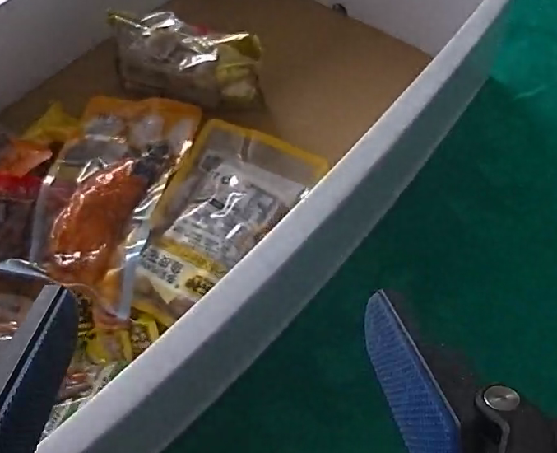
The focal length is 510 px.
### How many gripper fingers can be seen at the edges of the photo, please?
Two gripper fingers can be seen.

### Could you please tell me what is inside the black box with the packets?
The box is white, holding packaged food.

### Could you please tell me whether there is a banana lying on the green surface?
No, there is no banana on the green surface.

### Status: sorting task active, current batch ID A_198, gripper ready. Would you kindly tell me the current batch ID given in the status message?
The current batch ID is A_198.

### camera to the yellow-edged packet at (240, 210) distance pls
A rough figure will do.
311 mm

